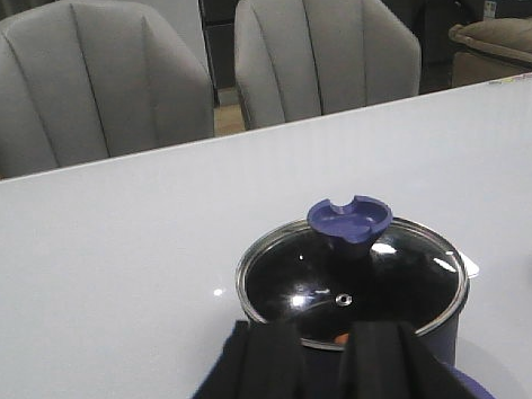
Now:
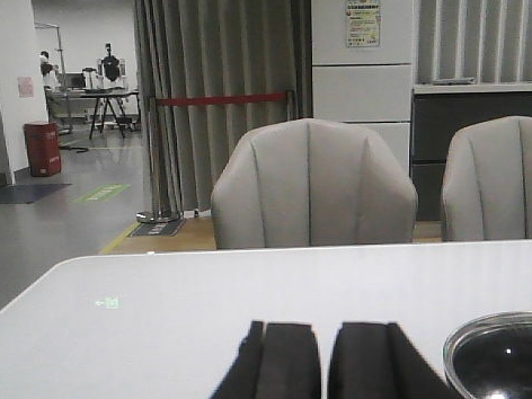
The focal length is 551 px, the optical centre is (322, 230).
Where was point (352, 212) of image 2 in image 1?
[145, 103]
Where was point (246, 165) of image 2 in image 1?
[5, 66]
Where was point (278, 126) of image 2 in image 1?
[36, 12]
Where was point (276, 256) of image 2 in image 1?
[65, 178]
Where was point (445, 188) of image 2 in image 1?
[237, 66]
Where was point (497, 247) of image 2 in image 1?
[291, 129]
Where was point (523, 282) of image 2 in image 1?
[315, 165]
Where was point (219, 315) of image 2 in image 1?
[11, 263]
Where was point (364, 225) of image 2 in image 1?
[162, 116]
